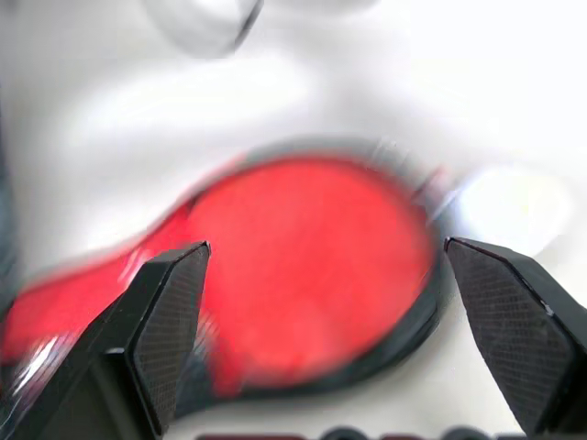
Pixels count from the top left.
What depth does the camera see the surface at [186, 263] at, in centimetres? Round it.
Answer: 8 cm.
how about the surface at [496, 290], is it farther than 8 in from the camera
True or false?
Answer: False.
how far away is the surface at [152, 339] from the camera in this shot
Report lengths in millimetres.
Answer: 65 mm.
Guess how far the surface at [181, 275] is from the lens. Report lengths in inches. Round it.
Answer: 3 in.
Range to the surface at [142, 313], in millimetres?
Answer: 64 mm.
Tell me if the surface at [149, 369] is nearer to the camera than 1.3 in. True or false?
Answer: False.
